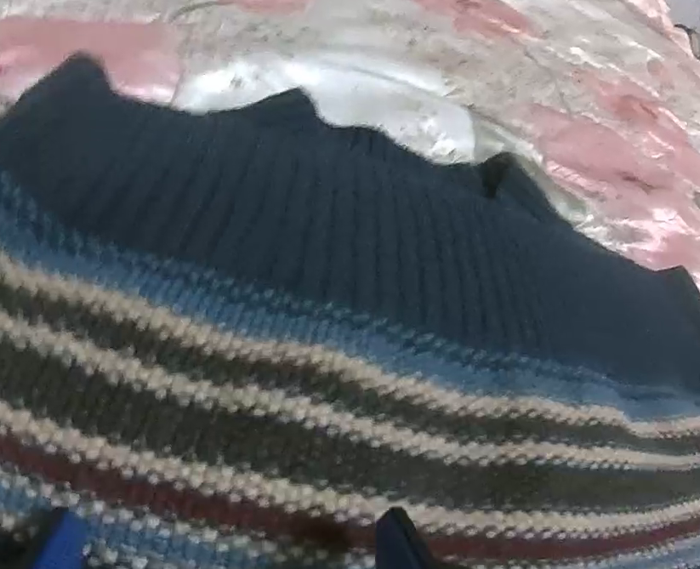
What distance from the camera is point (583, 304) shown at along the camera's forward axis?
0.239m

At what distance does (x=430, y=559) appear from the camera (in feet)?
0.304

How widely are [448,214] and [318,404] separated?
0.403ft

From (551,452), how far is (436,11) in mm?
393

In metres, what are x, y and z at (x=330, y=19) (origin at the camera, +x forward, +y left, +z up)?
(0.330, 0.004, 0.184)

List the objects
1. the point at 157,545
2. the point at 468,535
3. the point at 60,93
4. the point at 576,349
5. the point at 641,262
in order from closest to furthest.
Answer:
the point at 157,545 → the point at 468,535 → the point at 60,93 → the point at 576,349 → the point at 641,262

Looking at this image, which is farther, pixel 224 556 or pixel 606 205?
pixel 606 205

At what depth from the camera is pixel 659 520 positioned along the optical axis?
0.187 metres

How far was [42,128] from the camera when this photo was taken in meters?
0.149

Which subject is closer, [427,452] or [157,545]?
[157,545]

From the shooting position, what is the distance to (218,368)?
5.58 inches

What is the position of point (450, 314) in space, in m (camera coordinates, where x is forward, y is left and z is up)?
(0.190, -0.037, -0.010)

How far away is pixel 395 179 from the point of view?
0.238 meters

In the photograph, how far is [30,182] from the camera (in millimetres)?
138

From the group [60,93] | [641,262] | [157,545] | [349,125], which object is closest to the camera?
[157,545]

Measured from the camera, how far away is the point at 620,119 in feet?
1.531

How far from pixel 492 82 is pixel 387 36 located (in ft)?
0.284

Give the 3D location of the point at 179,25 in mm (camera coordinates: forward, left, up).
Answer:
(259, 85, 150)

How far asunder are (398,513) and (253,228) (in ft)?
0.345

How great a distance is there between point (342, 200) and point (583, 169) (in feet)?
0.787

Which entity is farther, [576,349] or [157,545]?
[576,349]

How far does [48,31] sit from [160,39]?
0.060m

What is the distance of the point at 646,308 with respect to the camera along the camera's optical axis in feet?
0.884
